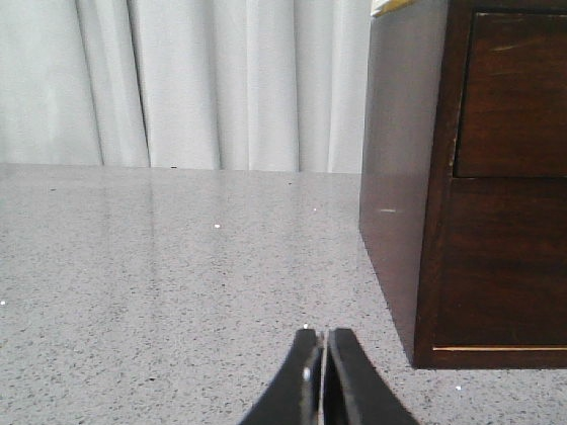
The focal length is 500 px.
**Question:** How far ahead of the fingertips is the drawer near [522, 129], measured along the gripper's pointing direction? (Unit: inches) Tell me briefly.
**Answer:** The approach depth from the fingertips to the drawer near [522, 129] is about 6.1 in.

**Question:** Which way should the end effector shift to line up with the drawer near [522, 129], left or right? Tell me briefly.
**Answer:** To center on the drawer near [522, 129], the arm must translate right.

